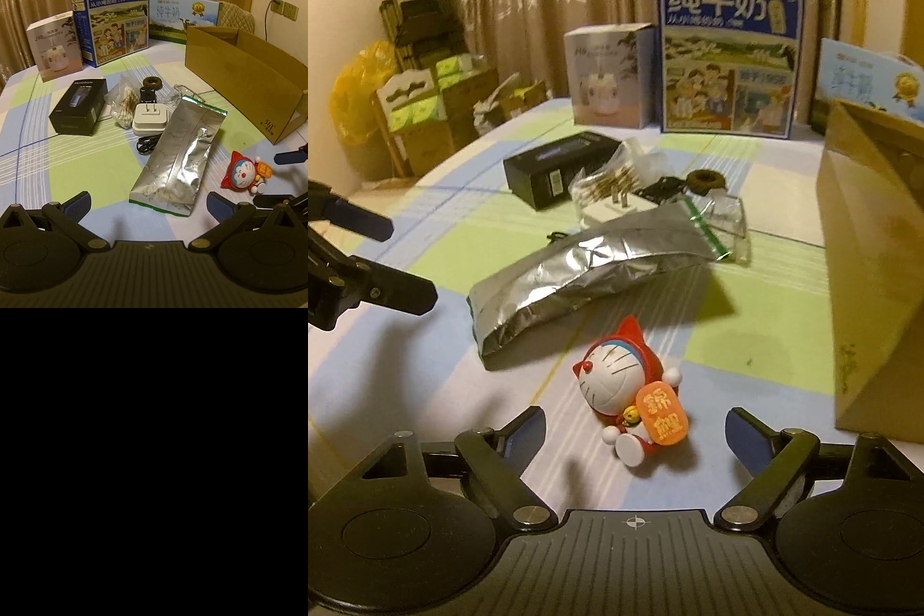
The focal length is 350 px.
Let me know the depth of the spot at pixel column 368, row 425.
From the look of it, the spot at pixel column 368, row 425 is 202 mm from the camera.

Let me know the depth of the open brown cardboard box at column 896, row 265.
From the look of it, the open brown cardboard box at column 896, row 265 is 130 mm from the camera.

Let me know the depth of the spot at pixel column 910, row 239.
From the look of it, the spot at pixel column 910, row 239 is 117 mm from the camera.

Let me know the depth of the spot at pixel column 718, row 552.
From the look of it, the spot at pixel column 718, row 552 is 45 mm from the camera.

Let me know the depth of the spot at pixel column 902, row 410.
From the look of it, the spot at pixel column 902, row 410 is 143 mm from the camera.

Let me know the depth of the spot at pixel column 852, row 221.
From the look of it, the spot at pixel column 852, row 221 is 216 mm from the camera.

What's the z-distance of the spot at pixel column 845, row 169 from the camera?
Measured from the camera, the spot at pixel column 845, row 169 is 241 mm away.

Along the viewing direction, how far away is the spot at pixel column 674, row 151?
The spot at pixel column 674, row 151 appears at a camera distance of 470 mm.

